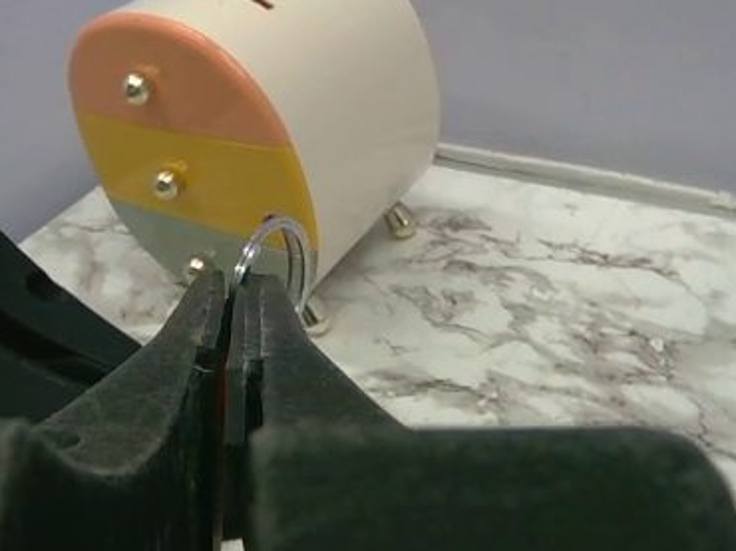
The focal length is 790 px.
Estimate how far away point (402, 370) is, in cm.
53.7
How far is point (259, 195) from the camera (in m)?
0.508
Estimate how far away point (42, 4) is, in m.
0.837
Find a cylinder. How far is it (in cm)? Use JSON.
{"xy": [261, 88], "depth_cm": 46.5}
